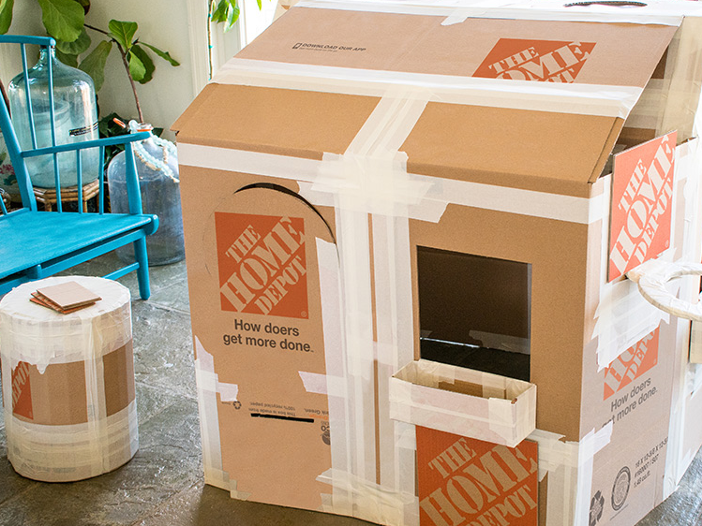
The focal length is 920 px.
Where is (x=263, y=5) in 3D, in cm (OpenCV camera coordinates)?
(-37, -110, 393)

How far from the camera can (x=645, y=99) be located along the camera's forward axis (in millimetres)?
1764

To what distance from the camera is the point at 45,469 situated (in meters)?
2.13

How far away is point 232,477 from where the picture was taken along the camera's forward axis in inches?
79.6

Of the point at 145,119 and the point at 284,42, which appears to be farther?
the point at 145,119

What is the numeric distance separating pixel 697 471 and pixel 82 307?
1.45 m

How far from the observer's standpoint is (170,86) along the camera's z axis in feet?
13.4

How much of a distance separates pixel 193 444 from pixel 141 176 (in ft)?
4.80

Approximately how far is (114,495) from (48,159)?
6.38 feet

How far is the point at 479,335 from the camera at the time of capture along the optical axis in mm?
2382

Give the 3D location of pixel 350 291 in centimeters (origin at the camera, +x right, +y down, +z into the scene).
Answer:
(0, 6, 176)

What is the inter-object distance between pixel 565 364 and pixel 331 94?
69 centimetres

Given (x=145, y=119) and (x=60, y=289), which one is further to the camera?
(x=145, y=119)

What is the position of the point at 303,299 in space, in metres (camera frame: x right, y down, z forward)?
(-0.09, 0.07, 1.81)

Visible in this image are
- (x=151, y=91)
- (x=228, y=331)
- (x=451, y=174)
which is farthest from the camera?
(x=151, y=91)

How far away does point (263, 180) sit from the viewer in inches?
70.1

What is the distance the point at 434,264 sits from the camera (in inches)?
93.5

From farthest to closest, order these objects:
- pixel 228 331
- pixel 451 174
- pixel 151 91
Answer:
pixel 151 91, pixel 228 331, pixel 451 174

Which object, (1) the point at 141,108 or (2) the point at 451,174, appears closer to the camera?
(2) the point at 451,174

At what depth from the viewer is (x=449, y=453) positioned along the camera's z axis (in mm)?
1739

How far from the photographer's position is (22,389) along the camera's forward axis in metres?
2.08

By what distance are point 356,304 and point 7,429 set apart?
0.95 m

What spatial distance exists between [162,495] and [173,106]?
2.39 m
